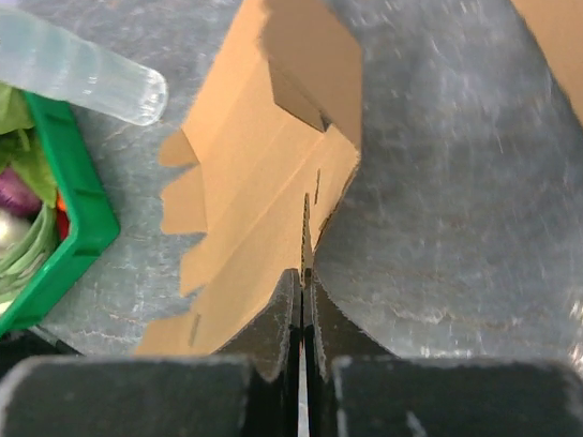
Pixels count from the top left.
Q1. Is point <332, 225> nearer to the camera than point <535, 380>, or the other way round? Tell me briefly.
A1. It's point <535, 380>.

Q2. For point <524, 29> and point <179, 238>, whose distance to the camera is larger? Tell me briefly.
A2. point <179, 238>

Q3. In this picture, how far from the camera is point <383, 84>, in metres? Tell me briefly.
A3. About 0.34 metres from the camera.

Q4. How far is point <383, 84> to point <13, 9>, in metres? Tell me briefly.
A4. Straight line: 0.30 metres.

Q5. Please report the distance between the lens and point <13, 9>. [metres] Tell me briefly.
A5. Somewhere near 0.35 metres.

Q6. What's the depth to point <222, 170>, in metres? Tell me briefly.
A6. The camera is 0.40 metres from point <222, 170>.

Q7. how far between point <535, 380> and point <332, 225>
[metres] Tell me briefly.
A7. roughly 0.32 metres

